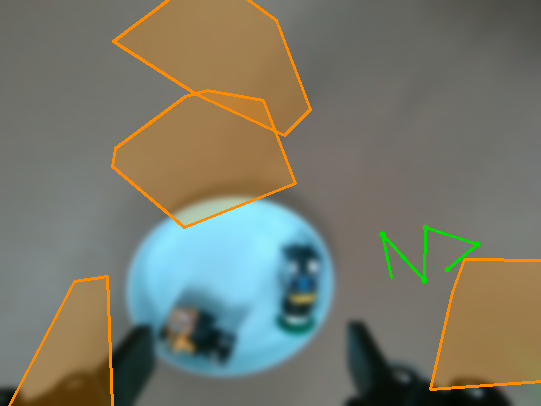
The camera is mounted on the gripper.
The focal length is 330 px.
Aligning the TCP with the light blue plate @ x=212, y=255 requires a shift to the left.
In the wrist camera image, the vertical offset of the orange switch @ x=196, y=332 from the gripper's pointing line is six centimetres down.
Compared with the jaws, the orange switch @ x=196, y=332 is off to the left.
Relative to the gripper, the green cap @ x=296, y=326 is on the right.
